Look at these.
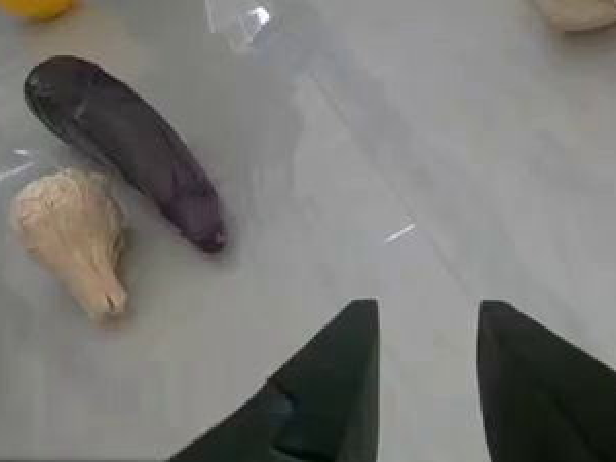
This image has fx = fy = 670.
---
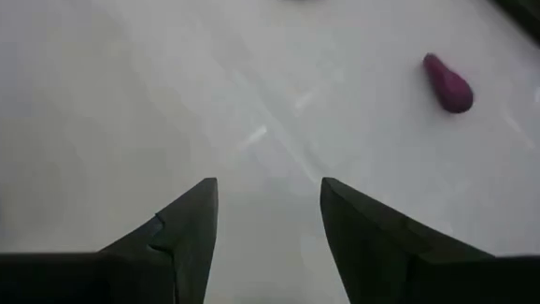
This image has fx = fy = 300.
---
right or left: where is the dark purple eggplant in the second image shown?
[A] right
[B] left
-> [A] right
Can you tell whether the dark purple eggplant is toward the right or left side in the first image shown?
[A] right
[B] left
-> [B] left
